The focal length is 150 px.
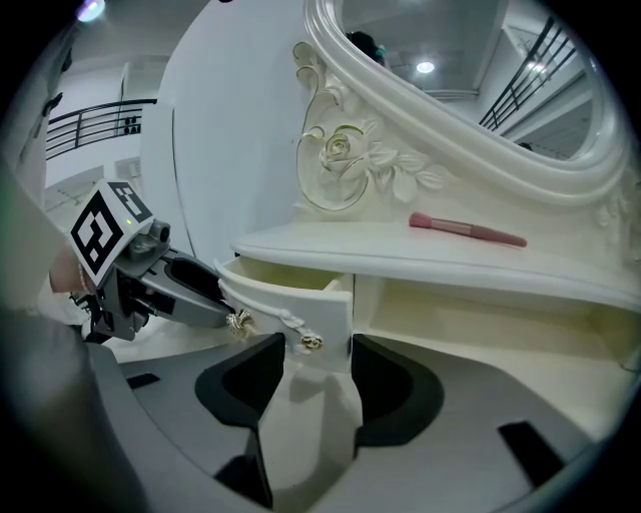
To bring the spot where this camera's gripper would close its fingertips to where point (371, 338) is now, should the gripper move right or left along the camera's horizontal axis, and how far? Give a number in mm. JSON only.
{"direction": "right", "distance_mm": 39}

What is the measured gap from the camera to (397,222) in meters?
0.178

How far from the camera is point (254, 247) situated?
142mm

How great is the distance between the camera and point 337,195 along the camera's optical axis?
0.212 metres

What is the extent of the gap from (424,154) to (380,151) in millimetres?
53

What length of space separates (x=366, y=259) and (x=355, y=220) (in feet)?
0.457

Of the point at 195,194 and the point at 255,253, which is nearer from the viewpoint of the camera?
the point at 255,253

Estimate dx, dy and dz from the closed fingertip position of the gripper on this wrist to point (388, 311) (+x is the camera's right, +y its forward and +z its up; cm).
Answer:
(9.1, 6.0, -0.8)

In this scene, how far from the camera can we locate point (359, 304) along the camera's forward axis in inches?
5.23

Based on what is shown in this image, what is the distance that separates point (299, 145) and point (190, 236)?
1.137m

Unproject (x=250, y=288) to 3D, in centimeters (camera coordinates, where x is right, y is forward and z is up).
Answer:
(-4.8, 10.2, -2.0)

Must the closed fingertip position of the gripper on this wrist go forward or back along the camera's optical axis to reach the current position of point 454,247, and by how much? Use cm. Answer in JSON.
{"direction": "back", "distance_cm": 2.2}

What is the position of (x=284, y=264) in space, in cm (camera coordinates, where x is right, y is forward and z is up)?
(-2.6, 11.8, -0.3)

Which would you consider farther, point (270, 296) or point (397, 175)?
point (397, 175)

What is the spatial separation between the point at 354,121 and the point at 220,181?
1.603 feet

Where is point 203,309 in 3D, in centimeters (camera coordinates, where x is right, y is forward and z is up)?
(-11.0, 12.3, -4.8)

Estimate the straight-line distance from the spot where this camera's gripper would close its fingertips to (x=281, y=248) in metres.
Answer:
0.067

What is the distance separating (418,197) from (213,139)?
0.652 meters

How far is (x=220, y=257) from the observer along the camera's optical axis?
25.19 inches

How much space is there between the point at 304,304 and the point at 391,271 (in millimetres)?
52

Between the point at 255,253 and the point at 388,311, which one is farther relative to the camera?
the point at 388,311

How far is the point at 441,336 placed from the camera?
121 mm

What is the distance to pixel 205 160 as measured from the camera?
465 millimetres

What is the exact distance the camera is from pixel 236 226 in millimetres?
467

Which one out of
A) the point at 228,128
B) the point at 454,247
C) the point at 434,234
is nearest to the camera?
the point at 454,247

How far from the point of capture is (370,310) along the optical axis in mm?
148

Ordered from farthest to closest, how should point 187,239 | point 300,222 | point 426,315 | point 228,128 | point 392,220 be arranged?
point 187,239
point 228,128
point 300,222
point 392,220
point 426,315
